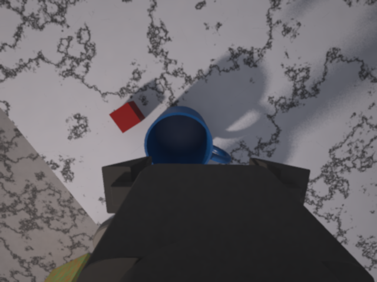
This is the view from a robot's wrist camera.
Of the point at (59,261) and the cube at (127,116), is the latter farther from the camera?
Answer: No
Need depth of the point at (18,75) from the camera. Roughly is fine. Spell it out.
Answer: Twenty-eight centimetres
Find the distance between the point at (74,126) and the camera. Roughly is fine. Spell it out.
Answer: Thirty-one centimetres
